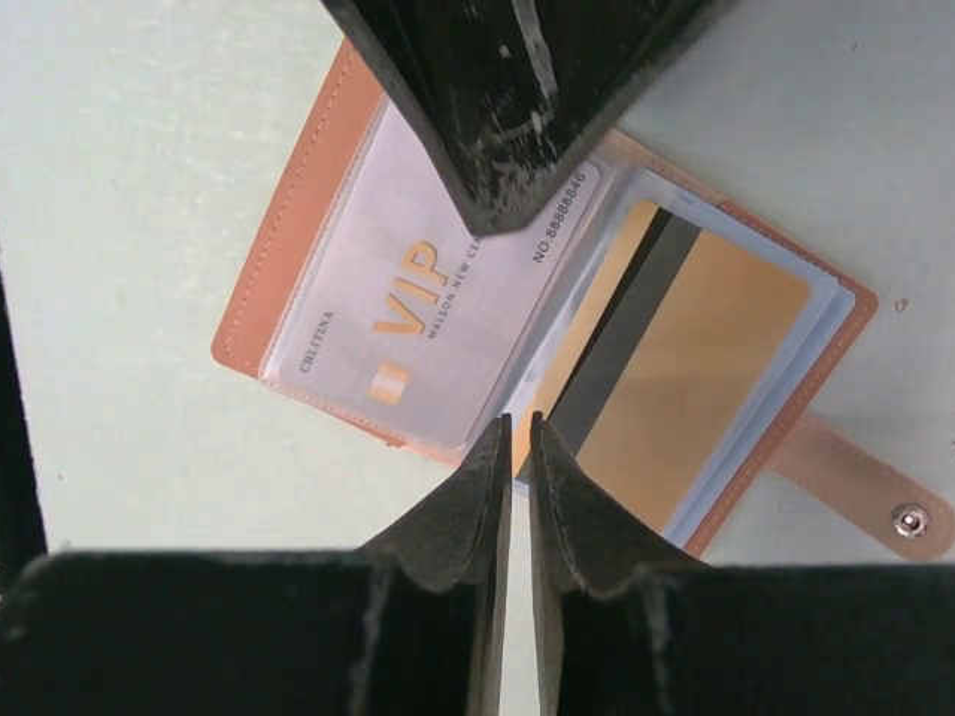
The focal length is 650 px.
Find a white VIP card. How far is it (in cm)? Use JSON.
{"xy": [417, 294], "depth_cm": 17.1}
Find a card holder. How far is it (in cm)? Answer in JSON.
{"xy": [799, 451], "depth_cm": 19.8}
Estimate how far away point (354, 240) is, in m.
0.164
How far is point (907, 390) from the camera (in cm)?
20.0
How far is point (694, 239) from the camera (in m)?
0.165
